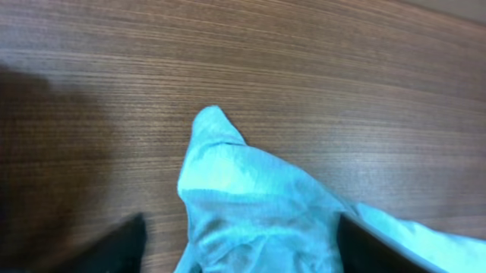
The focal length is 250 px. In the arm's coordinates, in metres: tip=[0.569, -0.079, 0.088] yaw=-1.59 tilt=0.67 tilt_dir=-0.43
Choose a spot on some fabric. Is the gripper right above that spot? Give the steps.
Fabric: at (263, 211)
Spot straight below the gripper: (208, 202)
Offset right in the image: about 0.040 m
Offset up in the image: about -0.008 m
Image right, in the arm's axes = (cos(yaw), sin(yaw)) = (cos(-1.59), sin(-1.59)) = (-0.019, -1.000)
Image up, in the arm's axes = (-sin(yaw), cos(yaw)) = (1.000, -0.019)
Move = offset right * image right + offset up * image up = 0.040 * (-0.019, -1.000) + (-0.008) * (1.000, -0.019) = (-0.009, -0.040) m
New position = tip + move = (0.569, -0.079) + (-0.009, -0.040) = (0.560, -0.119) m
Length of the move = sqrt((-0.009)^2 + (-0.040)^2) = 0.041 m
Lined up (within 0.02 m)? 0.041 >= 0.02, so no
